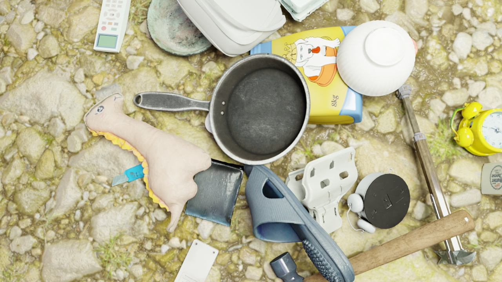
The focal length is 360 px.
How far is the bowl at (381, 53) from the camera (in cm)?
54.2
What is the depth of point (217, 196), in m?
0.66
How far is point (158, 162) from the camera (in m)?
0.62
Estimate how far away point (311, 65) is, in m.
0.60
